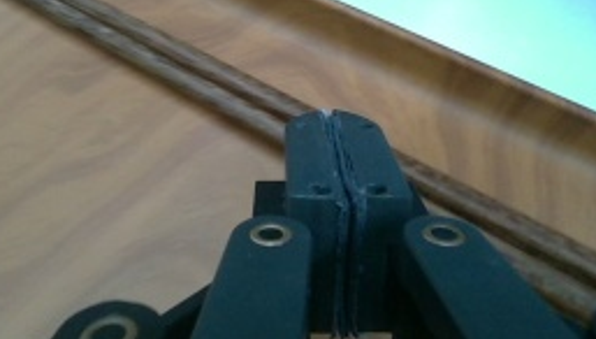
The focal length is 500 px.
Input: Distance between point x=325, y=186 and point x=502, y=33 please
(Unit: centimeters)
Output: 10 centimeters or so.
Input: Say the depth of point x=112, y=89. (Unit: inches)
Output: Depth: 5 inches.
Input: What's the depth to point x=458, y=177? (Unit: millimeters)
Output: Its depth is about 123 millimeters.
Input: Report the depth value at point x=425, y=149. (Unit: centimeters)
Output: Around 13 centimeters.
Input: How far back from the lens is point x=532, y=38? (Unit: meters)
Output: It's about 0.15 meters away.
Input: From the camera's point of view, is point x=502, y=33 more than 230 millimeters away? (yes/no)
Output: no
